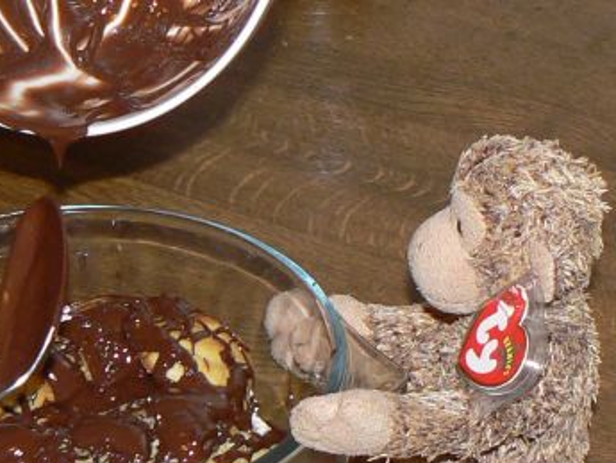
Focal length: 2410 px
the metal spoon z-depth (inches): 38
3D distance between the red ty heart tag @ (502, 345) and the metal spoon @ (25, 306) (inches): 8
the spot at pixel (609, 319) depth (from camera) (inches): 42
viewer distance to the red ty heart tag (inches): 36
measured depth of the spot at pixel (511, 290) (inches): 36
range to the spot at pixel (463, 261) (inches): 37
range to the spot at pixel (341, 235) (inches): 45
